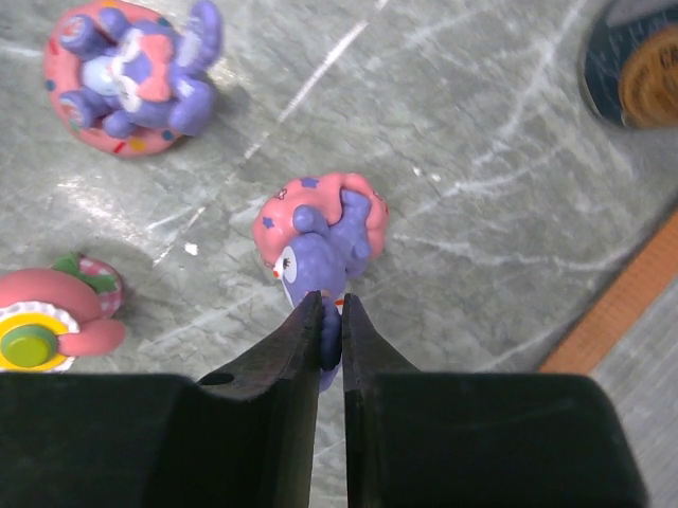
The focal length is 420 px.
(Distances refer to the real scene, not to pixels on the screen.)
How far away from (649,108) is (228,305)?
0.226 metres

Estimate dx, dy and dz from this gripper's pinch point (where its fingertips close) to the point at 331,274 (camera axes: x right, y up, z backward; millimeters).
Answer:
(-1, 10, -12)

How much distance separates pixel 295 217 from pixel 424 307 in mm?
104

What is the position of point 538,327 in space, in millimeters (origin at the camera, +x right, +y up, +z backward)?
(116, -46, -250)

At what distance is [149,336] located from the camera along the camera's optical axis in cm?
21.2

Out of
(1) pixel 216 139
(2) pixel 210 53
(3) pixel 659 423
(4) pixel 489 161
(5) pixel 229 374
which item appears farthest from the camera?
(3) pixel 659 423

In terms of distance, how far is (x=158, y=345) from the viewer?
0.214 metres

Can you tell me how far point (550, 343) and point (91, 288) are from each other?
249 millimetres

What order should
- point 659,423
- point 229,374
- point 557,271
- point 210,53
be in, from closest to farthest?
point 229,374, point 210,53, point 557,271, point 659,423

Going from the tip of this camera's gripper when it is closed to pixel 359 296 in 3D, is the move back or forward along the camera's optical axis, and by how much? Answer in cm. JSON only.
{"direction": "forward", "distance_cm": 7.7}

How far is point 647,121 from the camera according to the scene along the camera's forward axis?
8.03 inches

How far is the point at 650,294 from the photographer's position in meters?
0.228

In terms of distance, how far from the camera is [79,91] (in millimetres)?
160

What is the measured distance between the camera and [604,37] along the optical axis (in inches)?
7.90

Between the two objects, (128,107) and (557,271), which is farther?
(557,271)

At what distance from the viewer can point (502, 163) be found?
224 mm

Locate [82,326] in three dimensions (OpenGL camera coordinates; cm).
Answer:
(-10.2, -2.9, -15.9)

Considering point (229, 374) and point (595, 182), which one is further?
point (595, 182)

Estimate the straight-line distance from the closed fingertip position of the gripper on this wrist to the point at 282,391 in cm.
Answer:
8.4

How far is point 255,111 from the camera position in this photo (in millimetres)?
198

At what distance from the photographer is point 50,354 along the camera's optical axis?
0.498ft

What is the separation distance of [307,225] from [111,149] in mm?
91

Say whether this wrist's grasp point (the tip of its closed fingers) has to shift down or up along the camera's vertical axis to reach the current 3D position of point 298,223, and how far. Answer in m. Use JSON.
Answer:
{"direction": "up", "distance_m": 0.030}

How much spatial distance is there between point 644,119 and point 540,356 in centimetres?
14.2

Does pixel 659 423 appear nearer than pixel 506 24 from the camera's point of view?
No

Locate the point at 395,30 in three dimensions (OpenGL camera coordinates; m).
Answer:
(0.024, 0.107, -0.200)

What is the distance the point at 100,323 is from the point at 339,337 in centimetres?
11.8
